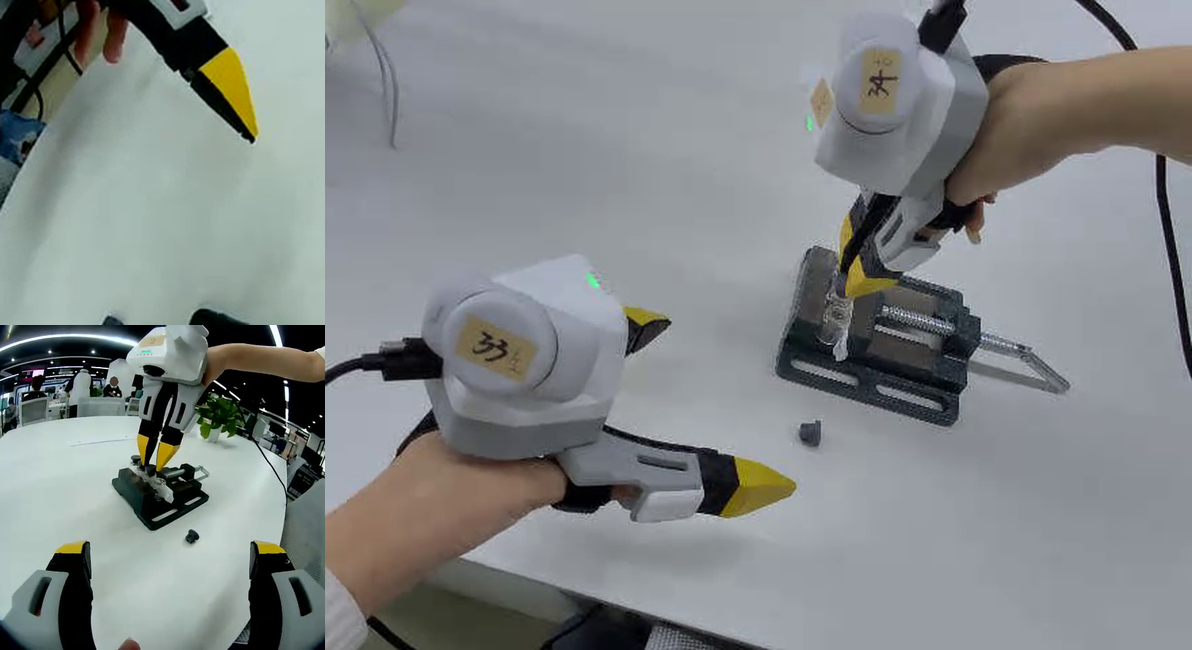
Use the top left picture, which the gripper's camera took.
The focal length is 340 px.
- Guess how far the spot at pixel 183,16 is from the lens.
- 15.9 cm
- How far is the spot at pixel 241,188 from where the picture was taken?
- 20.8 cm
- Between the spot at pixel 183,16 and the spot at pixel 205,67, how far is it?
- 3.0 cm
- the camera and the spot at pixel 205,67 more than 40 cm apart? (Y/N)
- N
